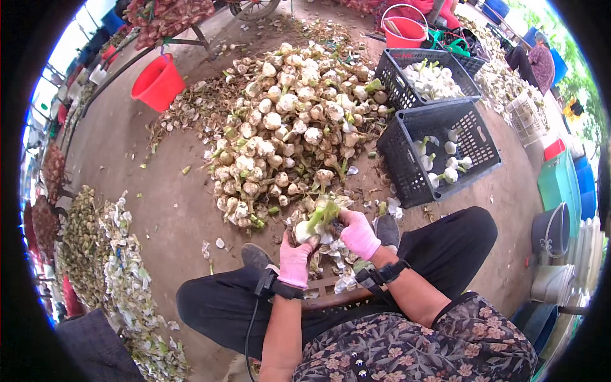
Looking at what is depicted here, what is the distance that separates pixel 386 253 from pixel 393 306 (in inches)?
5.03

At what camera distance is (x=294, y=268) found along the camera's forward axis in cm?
34.7

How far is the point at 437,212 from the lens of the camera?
69.2cm

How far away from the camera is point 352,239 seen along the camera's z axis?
0.357m

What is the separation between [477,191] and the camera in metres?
0.711

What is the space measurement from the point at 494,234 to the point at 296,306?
1.428ft

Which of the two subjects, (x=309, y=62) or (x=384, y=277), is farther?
(x=309, y=62)

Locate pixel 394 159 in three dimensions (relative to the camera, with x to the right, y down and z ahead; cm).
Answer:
(28.7, -10.8, 68.0)

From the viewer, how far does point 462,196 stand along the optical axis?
2.338 ft

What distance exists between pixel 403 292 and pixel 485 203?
2.643 feet

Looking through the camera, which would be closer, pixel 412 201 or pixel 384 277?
pixel 384 277

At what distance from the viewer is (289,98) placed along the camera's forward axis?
60.4 centimetres

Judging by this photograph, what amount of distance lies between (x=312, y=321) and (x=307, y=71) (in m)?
0.752

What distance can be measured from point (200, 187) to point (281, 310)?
649 millimetres

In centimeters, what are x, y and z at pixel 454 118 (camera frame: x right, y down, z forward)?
(61.1, -30.8, 67.1)

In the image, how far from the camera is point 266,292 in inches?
13.22

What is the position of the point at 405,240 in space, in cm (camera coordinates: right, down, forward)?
(26.7, 15.6, 52.9)

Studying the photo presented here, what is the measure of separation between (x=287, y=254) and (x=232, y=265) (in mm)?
422

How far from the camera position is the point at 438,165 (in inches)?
28.54

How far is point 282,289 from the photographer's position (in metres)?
0.326
